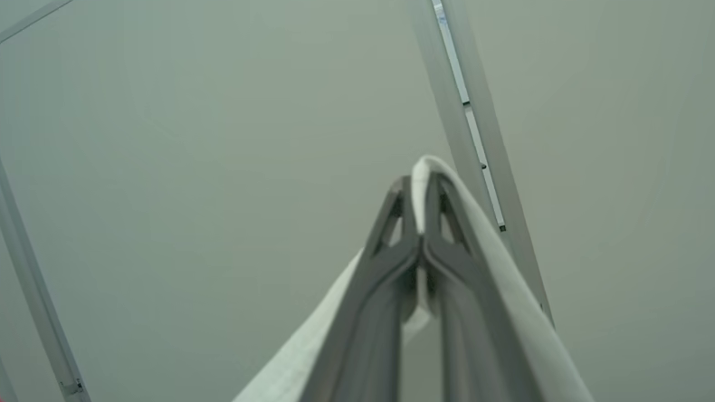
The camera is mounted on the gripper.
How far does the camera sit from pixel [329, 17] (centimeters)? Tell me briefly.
The depth of pixel [329, 17] is 68.4 centimeters.

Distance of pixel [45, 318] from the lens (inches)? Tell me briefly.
In camera coordinates, pixel [45, 318] has a depth of 40.8 inches.

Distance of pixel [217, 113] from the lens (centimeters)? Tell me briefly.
Pixel [217, 113] sits 79.1 centimeters from the camera.

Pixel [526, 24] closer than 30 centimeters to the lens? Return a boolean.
false

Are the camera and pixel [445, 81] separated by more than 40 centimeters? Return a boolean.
true

